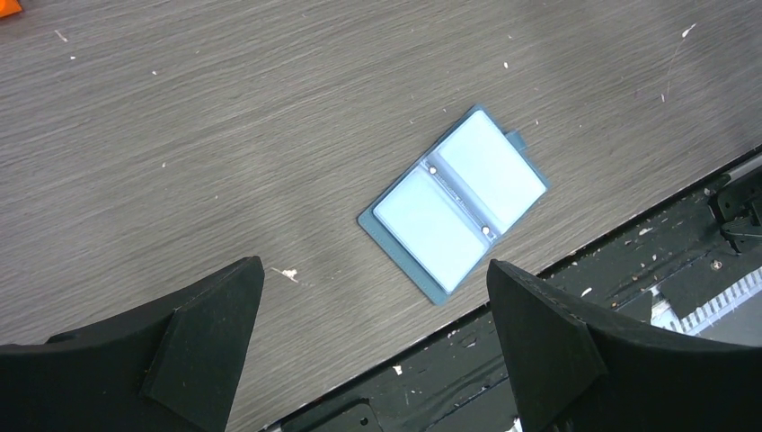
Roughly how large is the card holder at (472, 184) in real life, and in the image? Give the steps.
True span ≈ 16.0 cm
Edges: (397, 263), (521, 139)
Span in pixels = √((521 − 397)² + (263 − 139)²) = 175 px
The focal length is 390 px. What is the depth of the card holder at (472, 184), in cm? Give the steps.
Depth = focal length × true span ÷ span in pixels = 390 × 16.0 ÷ 175 = 35.7 cm
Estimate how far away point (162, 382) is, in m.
0.080
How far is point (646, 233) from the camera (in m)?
0.393
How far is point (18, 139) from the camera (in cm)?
27.6
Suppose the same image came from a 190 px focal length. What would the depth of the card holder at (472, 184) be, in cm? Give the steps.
Depth = focal length × true span ÷ span in pixels = 190 × 16.0 ÷ 175 = 17.4 cm
